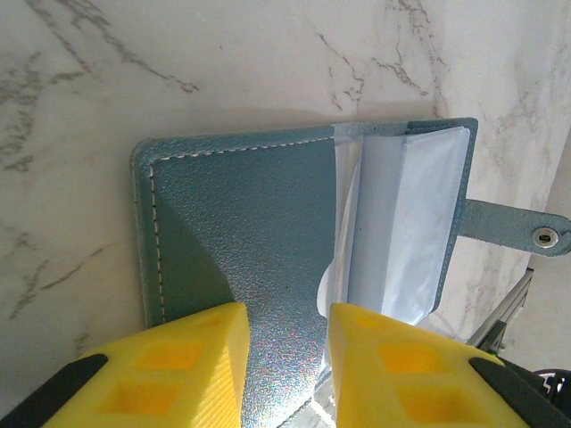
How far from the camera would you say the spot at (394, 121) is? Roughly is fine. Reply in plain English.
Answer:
The spot at (394, 121) appears at a camera distance of 0.13 metres.
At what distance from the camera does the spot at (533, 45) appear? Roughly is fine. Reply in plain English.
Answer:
Looking through the camera, the spot at (533, 45) is about 0.25 metres away.
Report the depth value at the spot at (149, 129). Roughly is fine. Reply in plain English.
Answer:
The camera is separated from the spot at (149, 129) by 0.07 metres.
